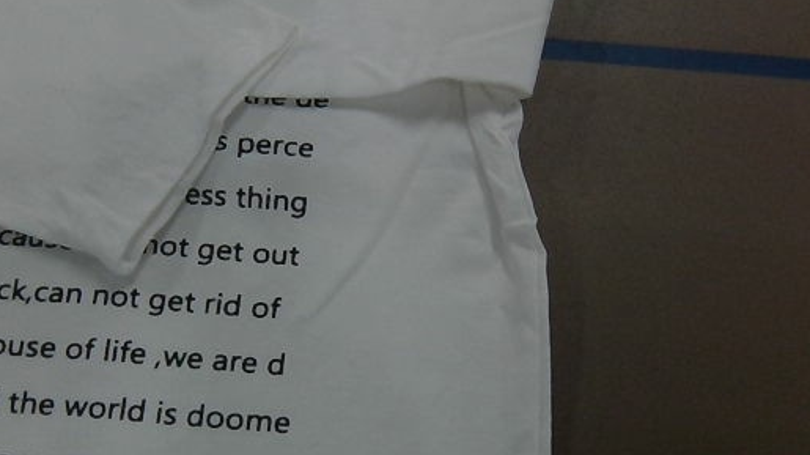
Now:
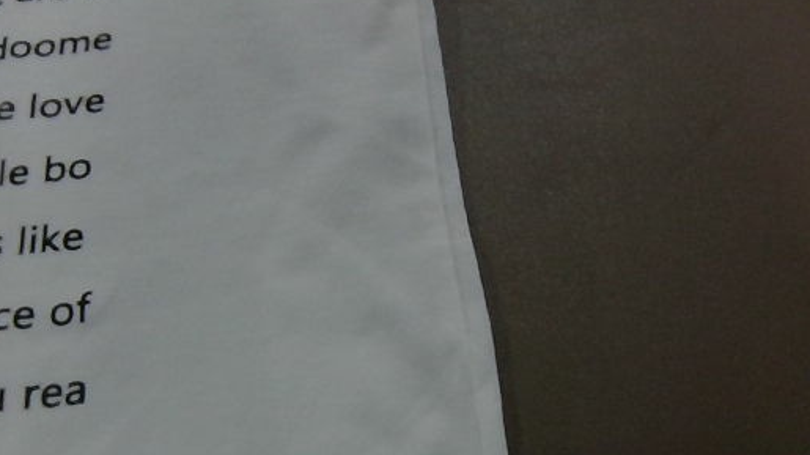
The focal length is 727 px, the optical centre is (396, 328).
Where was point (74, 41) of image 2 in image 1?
[259, 423]
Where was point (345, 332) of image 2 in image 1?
out of view
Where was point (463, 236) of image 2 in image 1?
out of view
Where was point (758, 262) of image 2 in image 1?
out of view
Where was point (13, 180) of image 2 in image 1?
out of view
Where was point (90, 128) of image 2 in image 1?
out of view
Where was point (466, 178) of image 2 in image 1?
out of view
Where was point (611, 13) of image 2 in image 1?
out of view
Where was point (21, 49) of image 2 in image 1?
[215, 421]
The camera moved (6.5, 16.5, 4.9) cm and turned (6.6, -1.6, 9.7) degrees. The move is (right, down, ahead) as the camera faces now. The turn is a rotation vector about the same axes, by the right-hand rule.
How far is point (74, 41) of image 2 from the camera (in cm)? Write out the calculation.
In image 1: (259, 423)
Lens distortion: small
With the camera's turn undone = (259, 423) rotated by (-6.6, 1.6, -9.7) degrees = (302, 530)
Shift in y = 530 - 41 = 489 px
Pixels from centre = 530 - 328 = 202 px
Depth = (focal length * move down - pixels from centre * move ahead) / shift = (727 * 16.5 - 202 * 4.9) / 489 = (11995.5 - 989.8) / 489 = 11005.7 / 489 = 22.5 cm
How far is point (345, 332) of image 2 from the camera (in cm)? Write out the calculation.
In image 1: out of view, so can't triangulate
Estimated depth ~ 18.9 cm
